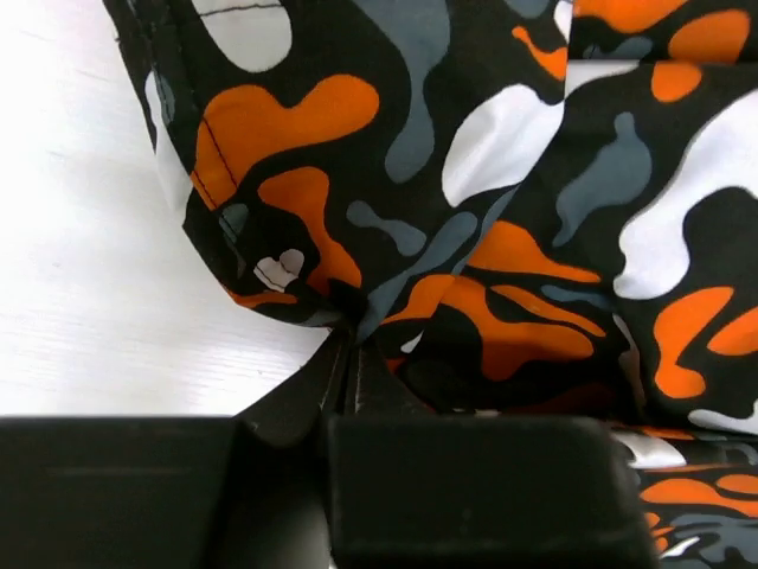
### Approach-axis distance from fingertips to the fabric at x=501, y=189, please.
1 cm

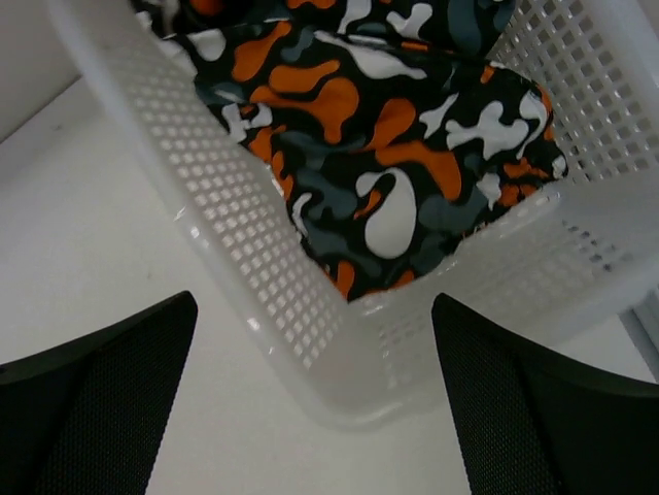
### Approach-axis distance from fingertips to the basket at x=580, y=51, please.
15 cm

